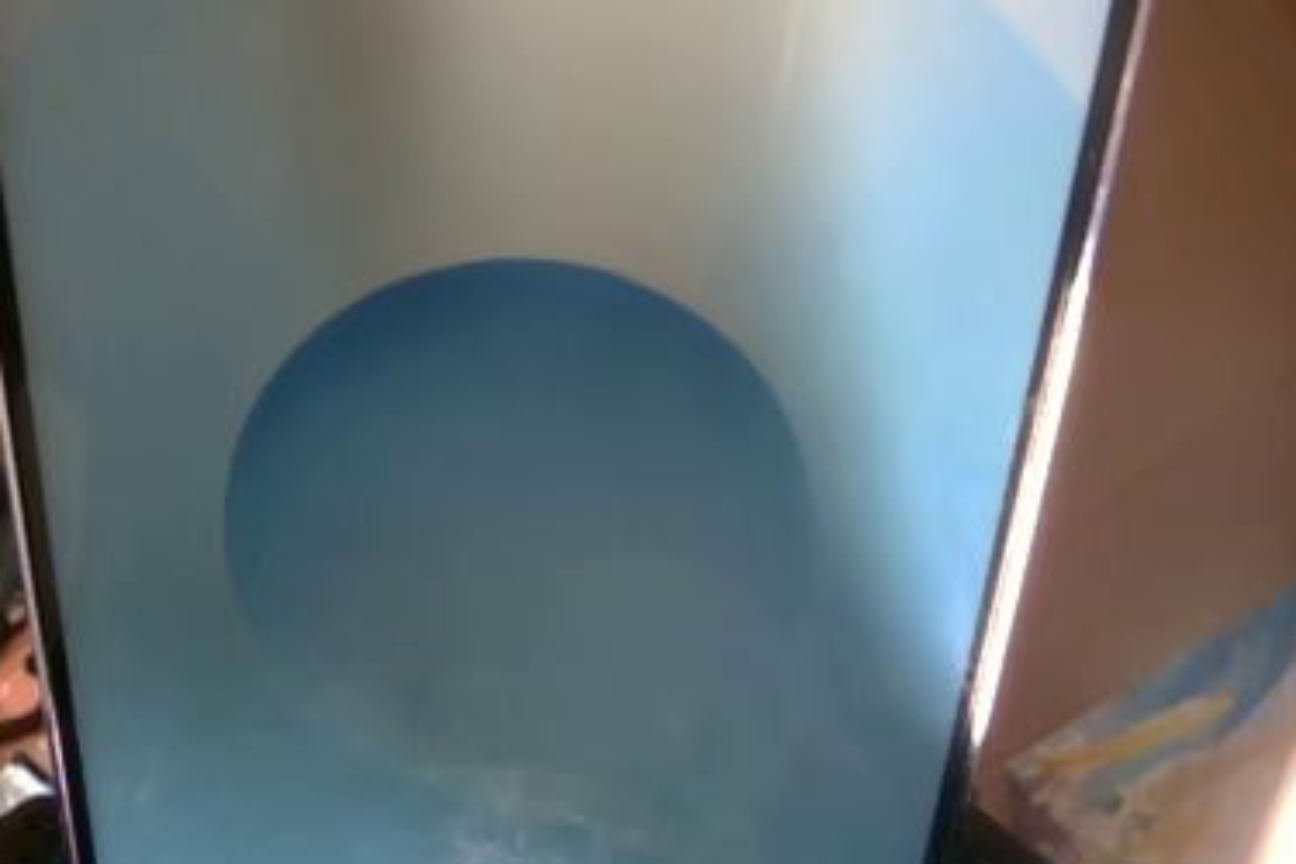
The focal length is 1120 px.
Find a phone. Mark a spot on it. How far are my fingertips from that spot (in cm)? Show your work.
Where the fingertips would meet: at (491, 856), depth ~ 9.5 cm
Phone: at (544, 157), depth ~ 6.8 cm
Ahead = object depth - fingertip depth = 6.8 - 9.5 = -2.7 cm
Right of the fingertips ~ 0.3 cm
Down from the fingertips ~ -5.2 cm
Distance = sqrt(ahead**2 + right**2 + down**2) = sqrt((-2.7)**2 + 0.3**2 + (-5.2)**2) = 5.9 cm
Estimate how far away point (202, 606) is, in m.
0.077
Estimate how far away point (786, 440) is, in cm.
7.4
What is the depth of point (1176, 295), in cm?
80.3
